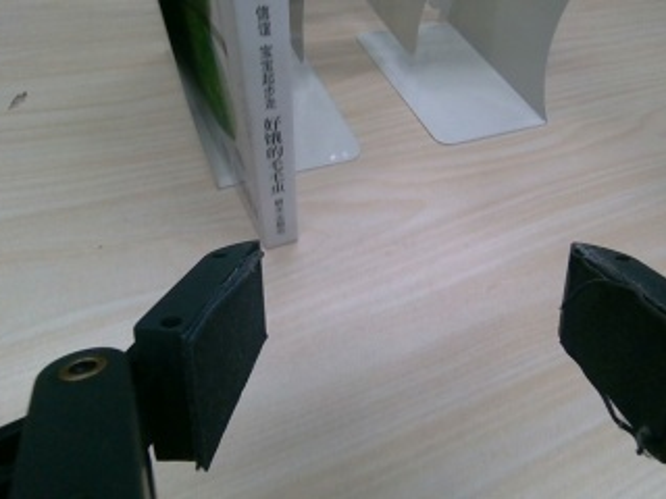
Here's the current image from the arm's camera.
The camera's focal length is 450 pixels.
camera-to-pixel <186, 167> distance:
24.9 cm
estimated depth of pixel <259, 379>:
18.1 cm
pixel <192, 362> observed depth:
6.9 cm
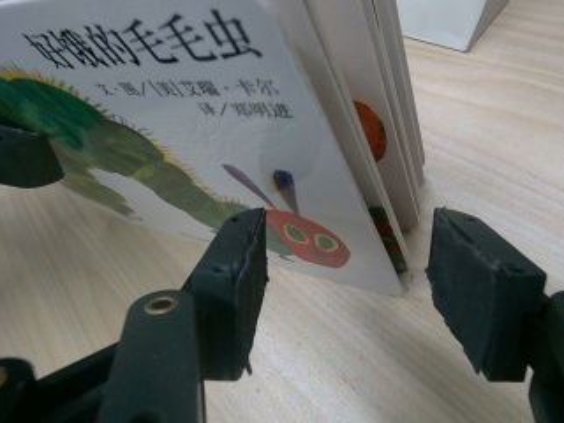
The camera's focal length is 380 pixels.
camera-to-pixel <282, 348> distance:
15.5 cm
estimated depth of pixel <103, 296>:
21.0 cm
pixel <416, 247> observed depth:
15.0 cm
